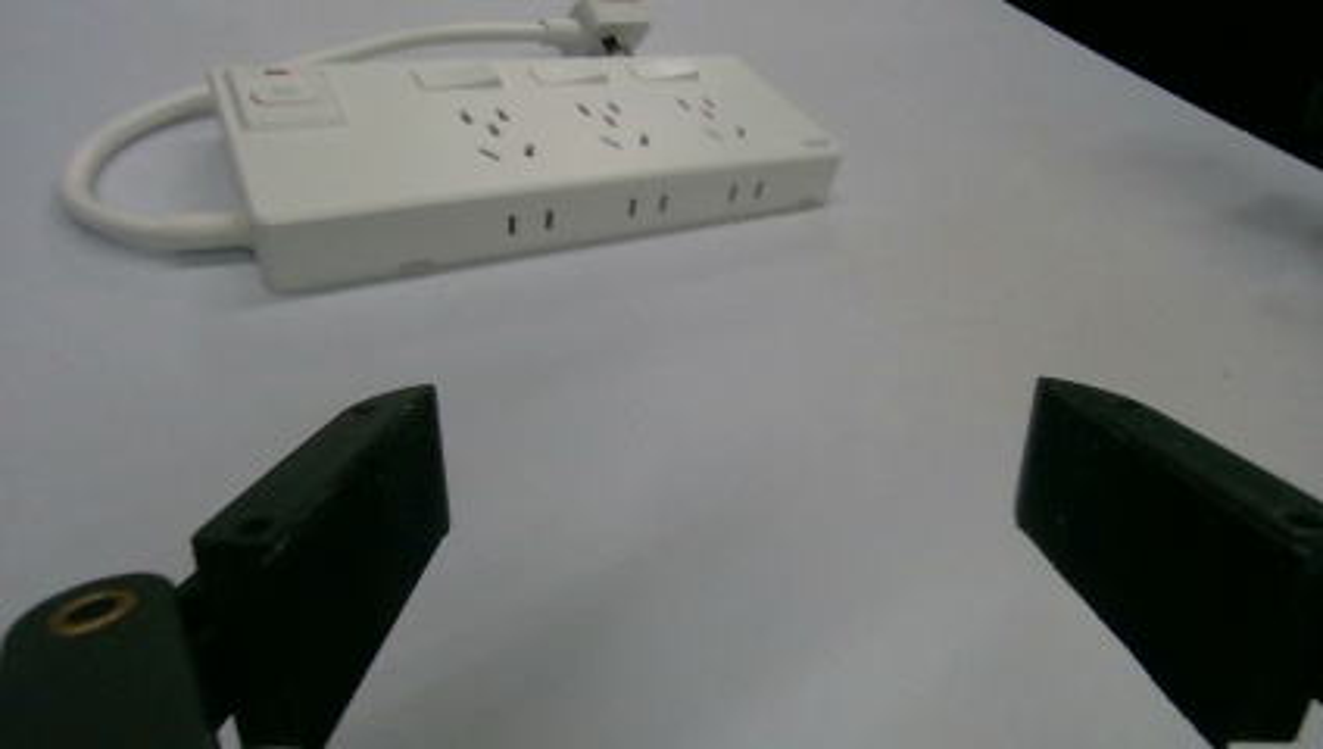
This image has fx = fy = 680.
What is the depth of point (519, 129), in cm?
22.9
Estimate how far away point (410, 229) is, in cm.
19.7
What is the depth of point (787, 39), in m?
0.419
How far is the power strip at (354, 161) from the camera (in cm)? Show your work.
Actual span ≈ 25.3 cm
Opposite edges: (68, 210), (775, 90)
Apparent span = sqrt((775 - 68)^2 + (210 - 90)^2) = 717 px
Depth = focal length * actual span / apparent span = 680 * 25.3 / 717 = 24.0 cm
